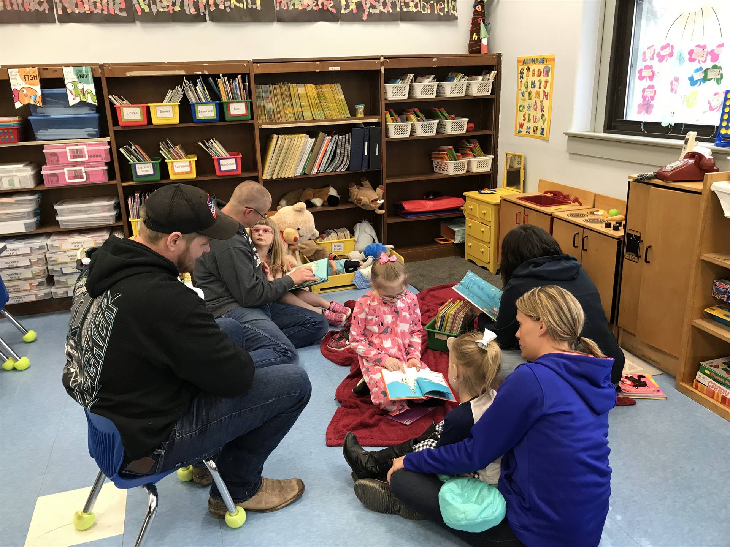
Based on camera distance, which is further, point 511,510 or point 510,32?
point 510,32

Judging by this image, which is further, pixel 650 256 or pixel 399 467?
pixel 650 256

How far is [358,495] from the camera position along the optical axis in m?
2.06

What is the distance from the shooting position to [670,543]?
6.08 feet

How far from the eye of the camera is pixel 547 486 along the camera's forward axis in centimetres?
153

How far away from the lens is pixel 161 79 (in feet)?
13.8

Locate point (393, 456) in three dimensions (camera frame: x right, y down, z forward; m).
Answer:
(0.10, 0.67, 2.05)

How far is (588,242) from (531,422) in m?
2.16

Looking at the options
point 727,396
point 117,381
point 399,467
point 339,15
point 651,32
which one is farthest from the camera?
point 339,15

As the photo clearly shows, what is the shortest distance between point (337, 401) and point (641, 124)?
8.93 feet

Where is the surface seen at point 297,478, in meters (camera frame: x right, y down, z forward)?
(-0.26, 0.79, 2.16)

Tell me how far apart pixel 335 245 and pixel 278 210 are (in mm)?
602

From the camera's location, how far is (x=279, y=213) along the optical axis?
4195mm

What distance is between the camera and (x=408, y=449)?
2027mm

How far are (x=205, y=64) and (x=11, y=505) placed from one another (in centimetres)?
303

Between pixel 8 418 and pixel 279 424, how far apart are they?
5.60ft

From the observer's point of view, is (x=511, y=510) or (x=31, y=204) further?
(x=31, y=204)

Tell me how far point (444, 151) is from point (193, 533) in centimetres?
380

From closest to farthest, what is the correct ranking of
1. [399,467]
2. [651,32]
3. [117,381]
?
[117,381] → [399,467] → [651,32]

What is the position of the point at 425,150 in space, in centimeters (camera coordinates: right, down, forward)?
(55, -112, 508)

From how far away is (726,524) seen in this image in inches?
75.9

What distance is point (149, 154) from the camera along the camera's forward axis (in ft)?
14.3

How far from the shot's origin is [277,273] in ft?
11.4
